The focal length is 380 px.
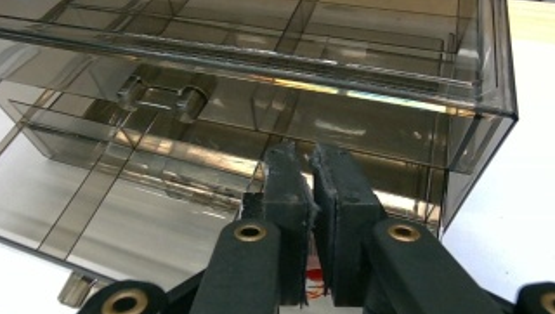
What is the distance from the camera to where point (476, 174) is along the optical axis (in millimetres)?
125

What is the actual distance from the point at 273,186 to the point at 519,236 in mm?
167

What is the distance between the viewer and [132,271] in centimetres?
19.3

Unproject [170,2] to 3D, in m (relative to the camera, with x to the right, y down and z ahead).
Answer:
(-0.057, -0.082, 0.198)

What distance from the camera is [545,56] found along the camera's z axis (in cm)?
27.0

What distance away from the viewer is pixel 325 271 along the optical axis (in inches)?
3.26

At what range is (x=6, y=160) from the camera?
0.25m

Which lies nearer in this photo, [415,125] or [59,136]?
[415,125]

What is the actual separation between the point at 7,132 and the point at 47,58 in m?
0.08

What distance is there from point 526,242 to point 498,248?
15 mm

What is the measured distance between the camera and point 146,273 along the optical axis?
0.19 m

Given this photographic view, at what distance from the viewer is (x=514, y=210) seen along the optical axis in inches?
7.85

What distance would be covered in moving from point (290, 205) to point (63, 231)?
7.29 inches

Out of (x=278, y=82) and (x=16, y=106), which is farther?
(x=16, y=106)

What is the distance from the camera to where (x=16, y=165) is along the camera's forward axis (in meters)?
0.24

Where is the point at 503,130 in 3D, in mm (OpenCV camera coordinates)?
(65, -7, 108)

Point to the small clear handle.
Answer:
(162, 99)

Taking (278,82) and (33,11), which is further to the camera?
(33,11)
